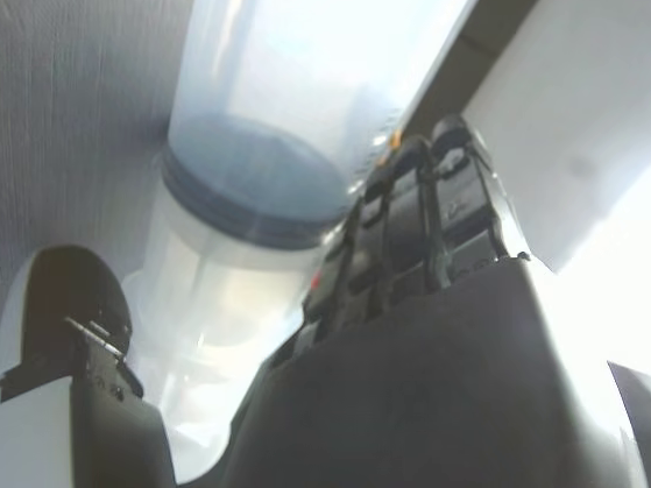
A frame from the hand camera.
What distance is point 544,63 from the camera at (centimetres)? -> 47.3 cm
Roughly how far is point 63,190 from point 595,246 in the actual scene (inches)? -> 24.9 in
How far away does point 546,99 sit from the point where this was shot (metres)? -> 0.488 m
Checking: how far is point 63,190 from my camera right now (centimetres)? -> 13.8 cm
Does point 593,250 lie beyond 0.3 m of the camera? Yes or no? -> yes
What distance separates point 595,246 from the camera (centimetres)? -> 53.8 cm
